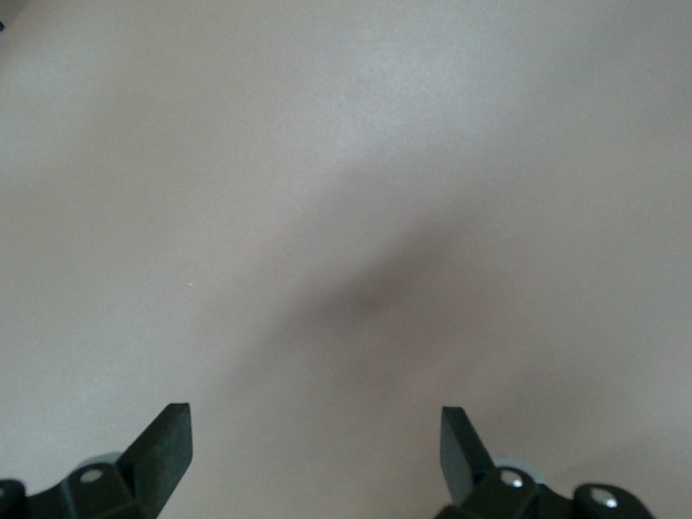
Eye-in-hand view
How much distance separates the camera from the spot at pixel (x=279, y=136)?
Around 33.2 centimetres.

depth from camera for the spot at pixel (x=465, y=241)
Around 33.7 centimetres.

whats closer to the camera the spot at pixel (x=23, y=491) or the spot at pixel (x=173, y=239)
The spot at pixel (x=23, y=491).

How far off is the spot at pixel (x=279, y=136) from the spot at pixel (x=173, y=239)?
Around 12.4 centimetres.

